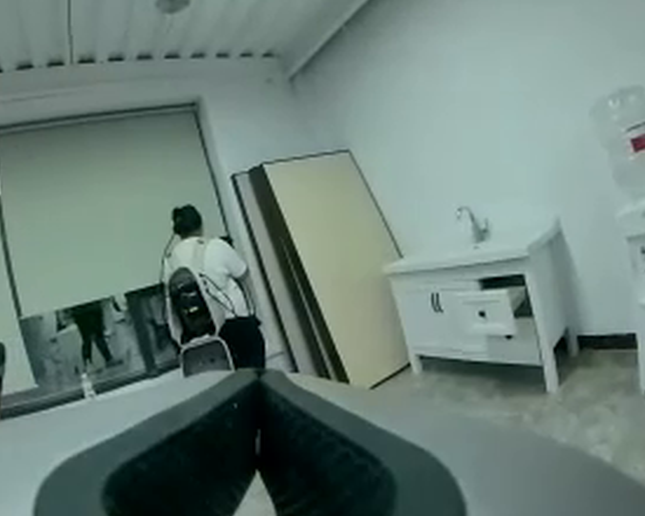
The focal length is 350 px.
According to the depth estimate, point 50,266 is 2.18 meters from the camera.
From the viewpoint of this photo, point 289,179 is 2.70 meters away.
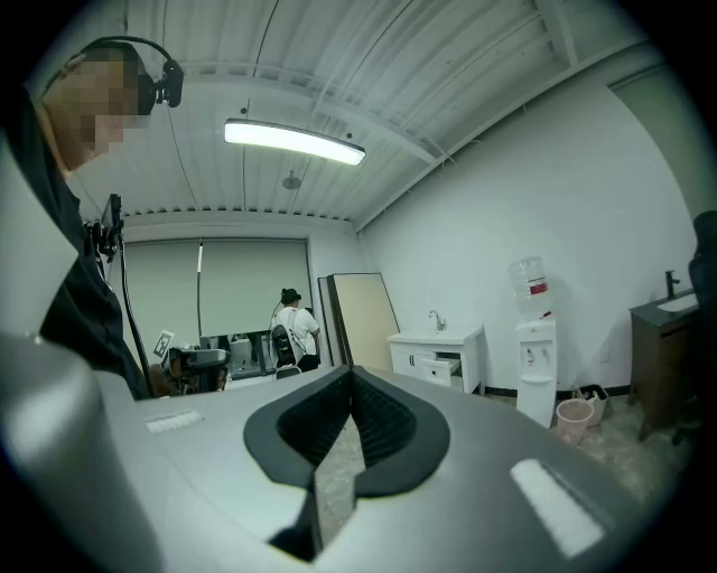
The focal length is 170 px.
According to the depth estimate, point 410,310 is 2.42 meters from the camera.
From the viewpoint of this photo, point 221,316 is 2.07 meters away.
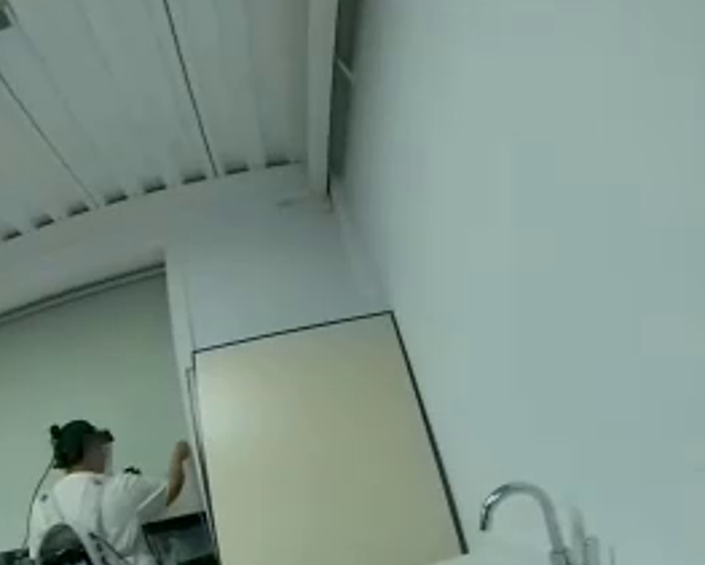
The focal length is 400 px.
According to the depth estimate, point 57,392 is 2.16 meters from the camera.
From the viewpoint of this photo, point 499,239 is 0.89 meters away.
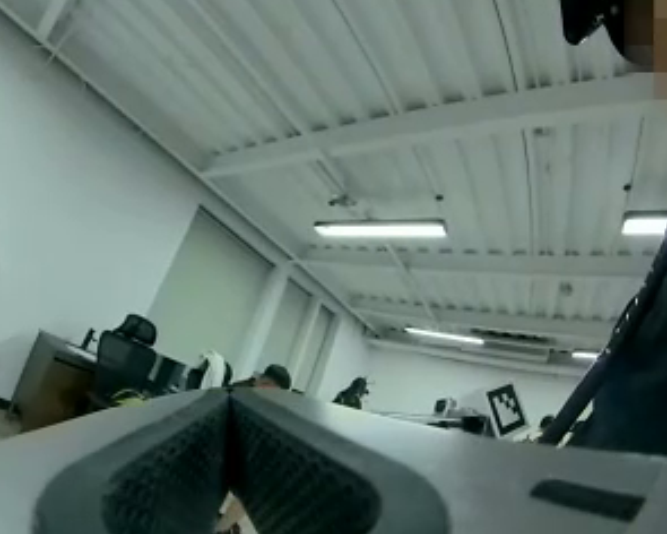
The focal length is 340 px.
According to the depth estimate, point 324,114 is 2.32 meters from the camera.
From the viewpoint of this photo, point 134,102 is 2.40 meters away.
